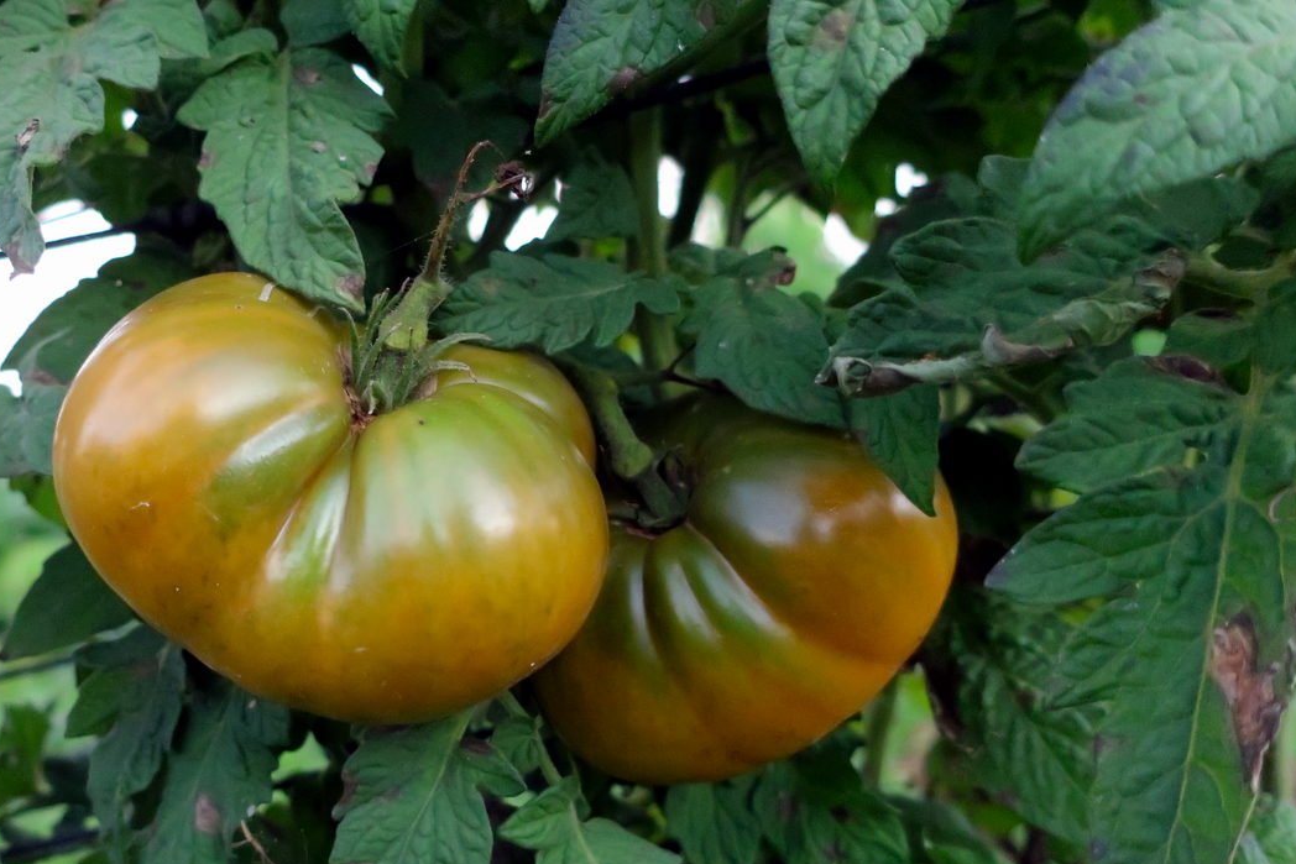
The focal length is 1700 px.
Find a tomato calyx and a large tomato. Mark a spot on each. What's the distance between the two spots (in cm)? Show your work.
Tomato calyx: at (407, 314), depth ≈ 30.9 cm
Large tomato: at (329, 506), depth ≈ 29.2 cm
Offset in the image plane ≈ 3.7 cm
Depth offset = 30.9 − 29.2 = 1.7 cm
Distance = √(offset in the image plane² + depth offset²) = √(3.7² + 1.7²) = 4.1 cm
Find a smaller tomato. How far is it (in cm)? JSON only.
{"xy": [751, 603], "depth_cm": 33.8}
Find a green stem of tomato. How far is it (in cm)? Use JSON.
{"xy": [651, 234], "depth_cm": 38.7}
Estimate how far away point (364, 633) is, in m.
0.284
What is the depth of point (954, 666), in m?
0.398
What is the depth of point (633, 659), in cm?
33.9
